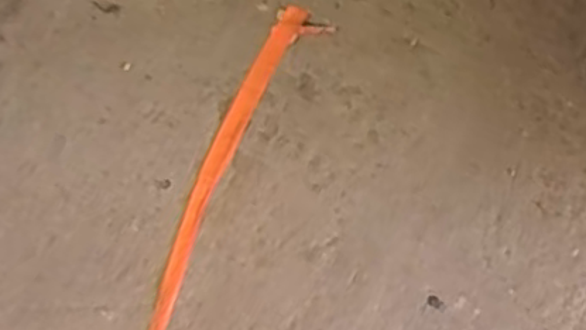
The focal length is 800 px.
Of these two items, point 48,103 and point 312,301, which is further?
point 48,103

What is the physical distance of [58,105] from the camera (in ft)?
2.236

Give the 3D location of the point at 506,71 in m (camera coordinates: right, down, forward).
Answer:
(0.179, -0.079, 0.661)

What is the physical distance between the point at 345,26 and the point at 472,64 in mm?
113

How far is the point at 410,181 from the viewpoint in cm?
63.8

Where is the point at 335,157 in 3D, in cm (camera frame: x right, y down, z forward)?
(3.5, -0.6, 64.9)

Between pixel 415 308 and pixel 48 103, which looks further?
pixel 48 103

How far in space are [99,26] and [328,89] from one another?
202mm

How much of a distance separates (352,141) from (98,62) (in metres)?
0.221

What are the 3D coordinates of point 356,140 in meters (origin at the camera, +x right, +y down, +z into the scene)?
(0.052, -0.020, 0.651)

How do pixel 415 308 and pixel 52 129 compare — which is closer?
pixel 415 308

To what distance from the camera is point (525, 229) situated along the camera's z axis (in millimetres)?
625

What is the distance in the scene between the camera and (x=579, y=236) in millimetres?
622

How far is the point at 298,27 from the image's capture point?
0.682 meters

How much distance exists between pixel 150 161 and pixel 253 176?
0.085 metres

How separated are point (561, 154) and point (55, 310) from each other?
1.362ft

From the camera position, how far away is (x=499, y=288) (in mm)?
612

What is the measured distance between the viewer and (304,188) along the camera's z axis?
643mm

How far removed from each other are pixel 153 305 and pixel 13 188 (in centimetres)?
14.7

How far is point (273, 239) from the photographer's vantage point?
633 mm

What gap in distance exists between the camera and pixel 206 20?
0.685 m
